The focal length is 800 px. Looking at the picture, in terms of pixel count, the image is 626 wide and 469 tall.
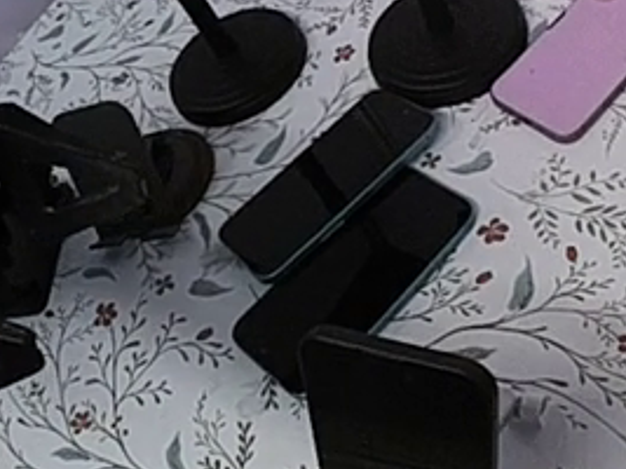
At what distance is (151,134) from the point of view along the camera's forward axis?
1.877 ft

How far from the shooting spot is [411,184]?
0.474 m

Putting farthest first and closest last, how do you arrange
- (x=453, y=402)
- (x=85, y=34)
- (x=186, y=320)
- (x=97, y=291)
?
(x=85, y=34), (x=97, y=291), (x=186, y=320), (x=453, y=402)

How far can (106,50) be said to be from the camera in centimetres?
69.7

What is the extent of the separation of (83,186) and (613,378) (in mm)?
264

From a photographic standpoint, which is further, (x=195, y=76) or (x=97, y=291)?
(x=195, y=76)

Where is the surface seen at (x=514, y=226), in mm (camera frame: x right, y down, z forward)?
(112, -3, 437)

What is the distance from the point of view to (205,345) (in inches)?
18.61

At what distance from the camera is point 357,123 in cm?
51.3

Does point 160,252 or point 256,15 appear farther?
point 256,15

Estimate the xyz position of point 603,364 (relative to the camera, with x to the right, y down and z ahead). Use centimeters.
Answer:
(14.3, 6.5, 37.5)

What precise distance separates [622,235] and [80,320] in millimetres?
346

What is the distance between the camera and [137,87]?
0.644 meters

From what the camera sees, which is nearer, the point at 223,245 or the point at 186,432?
the point at 186,432

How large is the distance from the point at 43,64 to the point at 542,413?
57.3 cm

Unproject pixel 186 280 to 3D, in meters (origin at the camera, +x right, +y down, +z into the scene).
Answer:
(-0.081, 0.030, 0.507)

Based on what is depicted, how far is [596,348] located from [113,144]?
1.035ft

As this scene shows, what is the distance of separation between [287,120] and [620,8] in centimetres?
24.0

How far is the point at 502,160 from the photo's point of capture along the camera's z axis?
0.464 metres

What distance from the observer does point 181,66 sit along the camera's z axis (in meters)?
0.609

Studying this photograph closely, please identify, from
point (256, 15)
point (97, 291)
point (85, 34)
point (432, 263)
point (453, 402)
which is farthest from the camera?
point (85, 34)

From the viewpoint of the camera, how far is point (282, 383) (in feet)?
1.392

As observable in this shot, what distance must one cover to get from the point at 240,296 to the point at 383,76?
173mm
